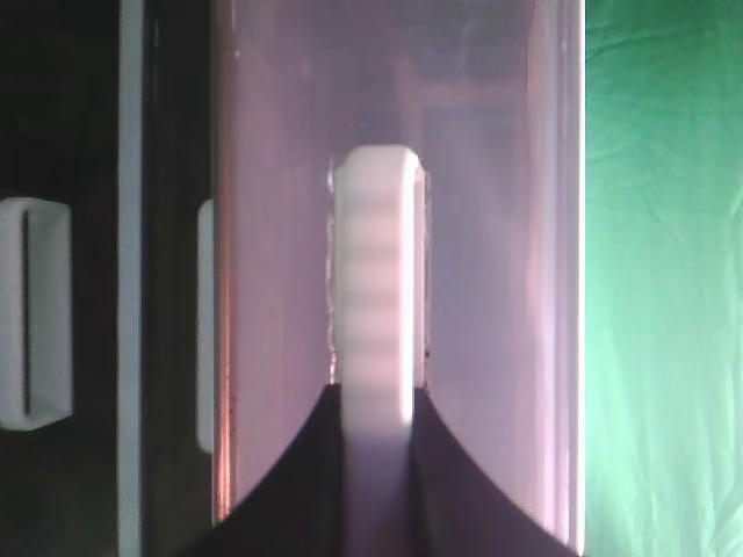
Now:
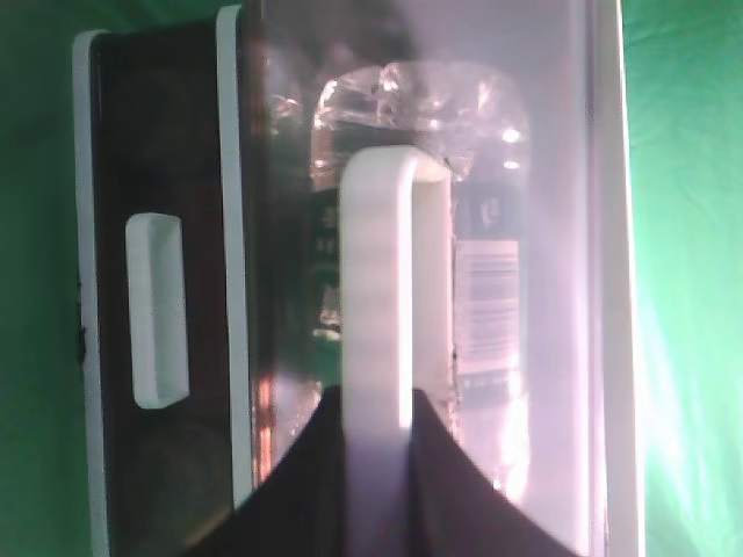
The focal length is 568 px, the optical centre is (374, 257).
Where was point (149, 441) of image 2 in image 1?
[20, 466]
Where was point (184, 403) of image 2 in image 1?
[64, 423]
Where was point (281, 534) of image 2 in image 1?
on the gripper
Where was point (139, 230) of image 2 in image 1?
[10, 217]
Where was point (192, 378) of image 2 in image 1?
[76, 394]
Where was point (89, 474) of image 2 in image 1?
out of view
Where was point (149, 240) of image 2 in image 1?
[23, 230]
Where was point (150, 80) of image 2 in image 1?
[48, 43]
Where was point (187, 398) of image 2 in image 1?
[69, 418]
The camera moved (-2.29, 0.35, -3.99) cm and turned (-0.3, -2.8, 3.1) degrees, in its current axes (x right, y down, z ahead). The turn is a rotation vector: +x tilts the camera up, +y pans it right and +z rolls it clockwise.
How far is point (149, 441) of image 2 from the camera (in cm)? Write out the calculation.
Same point in image 1: (20, 466)
Lens distortion: small
Corrected for the turn = (20, 466) rotated by (0.3, 2.8, -3.1) degrees = (69, 474)
Shift in x = 69 - 149 = -80 px
Pixels from centre = 69 - 374 = -305 px
Depth = (focal length × move right - pixels from centre × move ahead) / shift = (568 × (-2.29) - (-305) × (-3.99)) / (-80) = (-1300.72 - 1216.95) / (-80) = -2517.67 / (-80) = 31.5 cm
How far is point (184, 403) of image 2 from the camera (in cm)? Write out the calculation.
Same point in image 1: (64, 423)
Lens distortion: small
Corrected for the turn = (64, 423) rotated by (0.3, 2.8, -3.1) degrees = (109, 431)
Shift in x = 109 - 184 = -75 px
Pixels from centre = 109 - 374 = -265 px
Depth = (focal length × move right - pixels from centre × move ahead) / shift = (568 × (-2.29) - (-265) × (-3.99)) / (-75) = (-1300.72 - 1057.35) / (-75) = -2358.07 / (-75) = 31.4 cm
